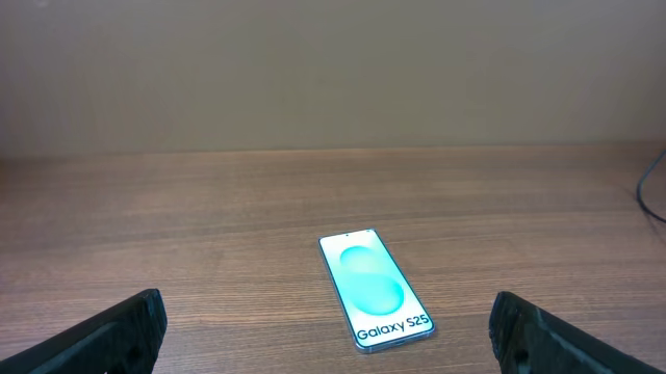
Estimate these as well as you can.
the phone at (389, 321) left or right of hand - Right
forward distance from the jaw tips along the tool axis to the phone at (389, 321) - 5.3in
